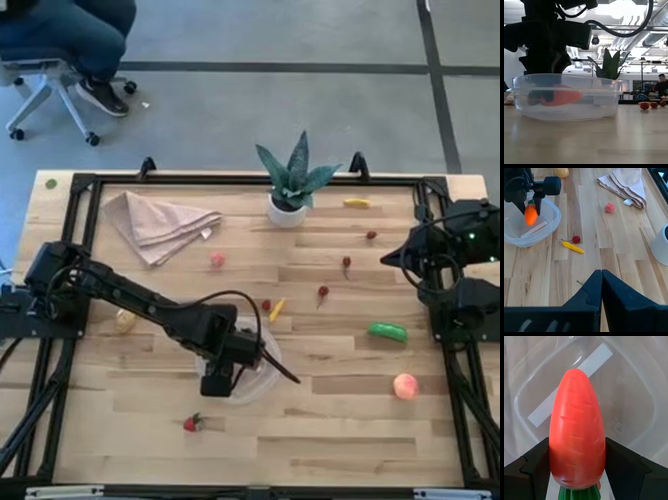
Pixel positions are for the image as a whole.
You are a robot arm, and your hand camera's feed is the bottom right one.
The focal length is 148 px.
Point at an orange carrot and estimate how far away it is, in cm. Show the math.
Location: (577, 427)
Opposite edges: (549, 434), (604, 434)
Apparent size = 604 − 549 = 55 px
Real size ≈ 3.3 cm
Depth = focal length × real size / apparent size = 148 × 3.3 / 55 = 8.9 cm
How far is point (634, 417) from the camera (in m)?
0.130
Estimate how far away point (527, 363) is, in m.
0.126
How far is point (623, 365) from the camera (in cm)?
12.1
